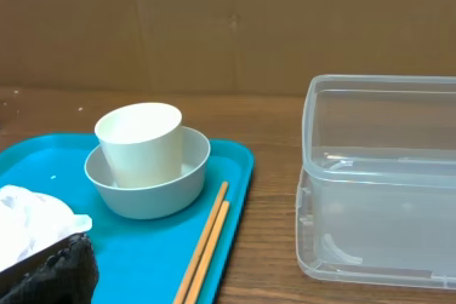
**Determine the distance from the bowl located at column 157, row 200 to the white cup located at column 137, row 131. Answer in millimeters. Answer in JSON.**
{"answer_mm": 64}

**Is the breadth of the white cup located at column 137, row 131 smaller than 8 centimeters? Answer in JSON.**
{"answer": true}

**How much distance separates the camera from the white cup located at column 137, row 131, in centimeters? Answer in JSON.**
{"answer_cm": 35.5}

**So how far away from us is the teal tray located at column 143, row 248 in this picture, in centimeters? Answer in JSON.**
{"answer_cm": 34.1}

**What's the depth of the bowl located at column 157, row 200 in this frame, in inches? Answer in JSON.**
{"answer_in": 13.8}

